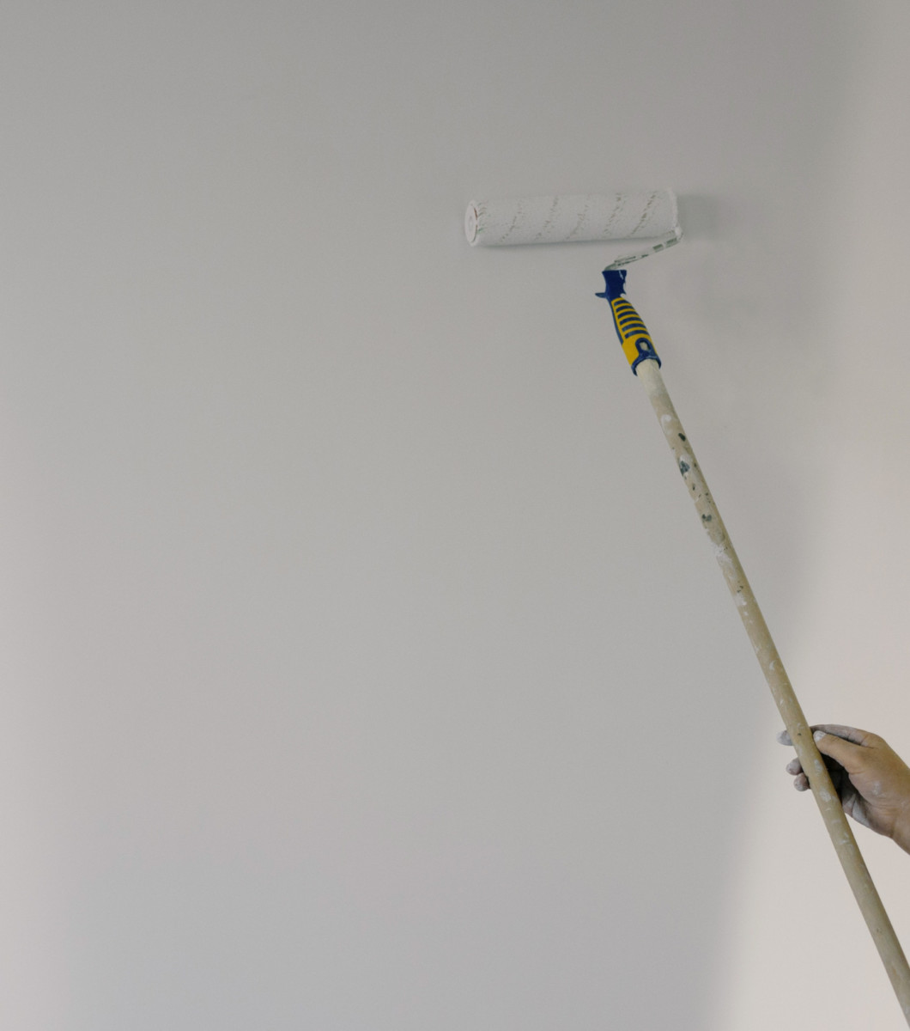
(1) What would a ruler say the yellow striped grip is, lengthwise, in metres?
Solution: 0.11 m
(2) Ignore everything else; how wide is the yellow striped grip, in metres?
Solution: 0.03 m
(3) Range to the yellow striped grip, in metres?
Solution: 1.49 m
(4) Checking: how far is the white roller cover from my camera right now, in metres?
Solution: 1.57 m
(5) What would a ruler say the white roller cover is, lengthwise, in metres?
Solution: 0.25 m
